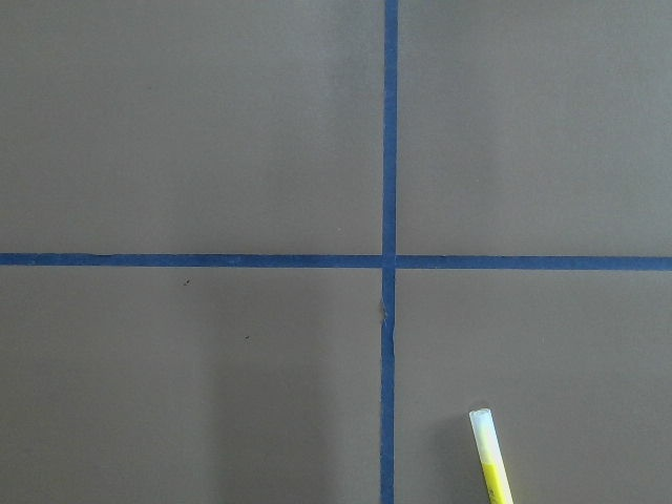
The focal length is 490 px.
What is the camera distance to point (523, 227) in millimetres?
369

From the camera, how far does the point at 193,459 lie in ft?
1.245

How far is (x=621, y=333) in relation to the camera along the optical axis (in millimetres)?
361

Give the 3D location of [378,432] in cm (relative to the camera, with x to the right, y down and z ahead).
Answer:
(3.2, 13.9, 37.1)

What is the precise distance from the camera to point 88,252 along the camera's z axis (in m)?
0.391

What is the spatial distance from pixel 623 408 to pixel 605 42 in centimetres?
27.7

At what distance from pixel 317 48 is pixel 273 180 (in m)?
0.110

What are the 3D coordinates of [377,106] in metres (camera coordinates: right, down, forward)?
(0.031, -0.113, 0.380)

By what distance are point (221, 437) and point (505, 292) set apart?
0.246 metres

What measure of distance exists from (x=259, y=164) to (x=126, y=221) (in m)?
0.117

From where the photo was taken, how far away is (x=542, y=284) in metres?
0.367

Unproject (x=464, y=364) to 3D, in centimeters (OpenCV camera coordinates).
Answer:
(9.7, 8.7, 36.8)

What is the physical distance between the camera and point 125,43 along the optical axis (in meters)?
0.396

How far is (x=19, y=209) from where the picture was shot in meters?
0.396

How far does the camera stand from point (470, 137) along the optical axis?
0.374 m

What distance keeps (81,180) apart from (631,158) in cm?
43.1

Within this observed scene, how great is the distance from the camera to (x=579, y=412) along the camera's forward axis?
0.361 metres

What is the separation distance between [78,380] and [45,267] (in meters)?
0.095
